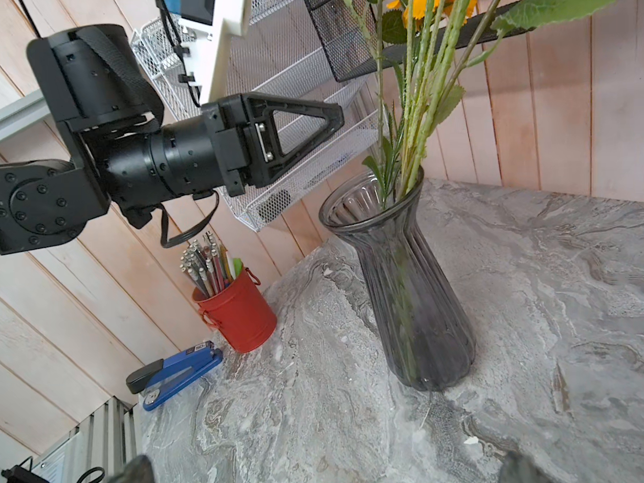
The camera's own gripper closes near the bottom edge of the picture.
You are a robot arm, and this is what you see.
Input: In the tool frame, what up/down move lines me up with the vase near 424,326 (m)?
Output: 0.105 down
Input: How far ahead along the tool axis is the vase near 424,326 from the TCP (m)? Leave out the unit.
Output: 0.220
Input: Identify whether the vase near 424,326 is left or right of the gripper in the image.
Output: right
